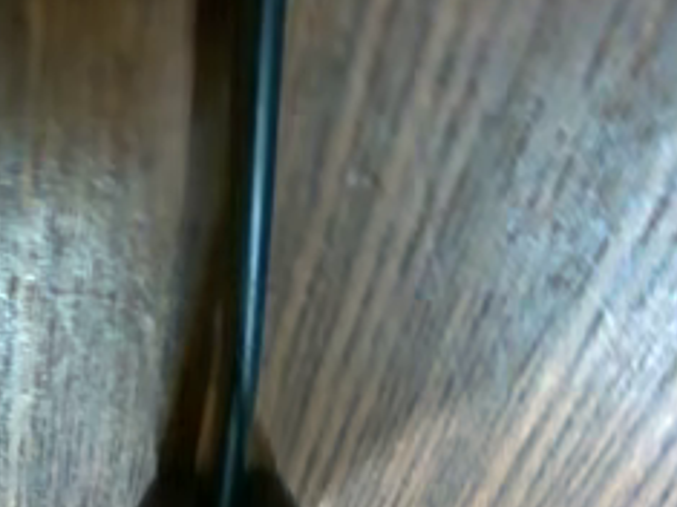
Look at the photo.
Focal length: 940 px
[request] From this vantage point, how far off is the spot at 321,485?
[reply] It's roughly 98 mm from the lens.
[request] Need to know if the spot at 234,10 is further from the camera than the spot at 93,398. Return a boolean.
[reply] False
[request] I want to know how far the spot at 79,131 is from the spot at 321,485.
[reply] That's roughly 47 mm.
